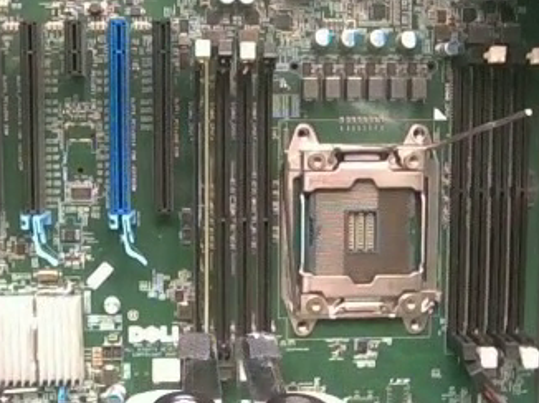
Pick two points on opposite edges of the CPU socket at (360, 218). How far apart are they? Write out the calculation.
Real span ≈ 8.4 cm
Endpoints: (360, 146), (360, 317)
Span in the image = 317 - 146 = 171 px
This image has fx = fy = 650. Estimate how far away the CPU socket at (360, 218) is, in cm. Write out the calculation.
Distance from the camera = focal length × real span / span in the image = 650 × 8.4 / 171 = 31.9 cm
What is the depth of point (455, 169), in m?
0.316
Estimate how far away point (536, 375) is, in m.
0.325
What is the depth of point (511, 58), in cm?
29.8
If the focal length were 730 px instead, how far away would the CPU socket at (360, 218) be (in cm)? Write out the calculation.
Distance from the camera = focal length × real span / span in the image = 730 × 8.4 / 171 = 35.9 cm
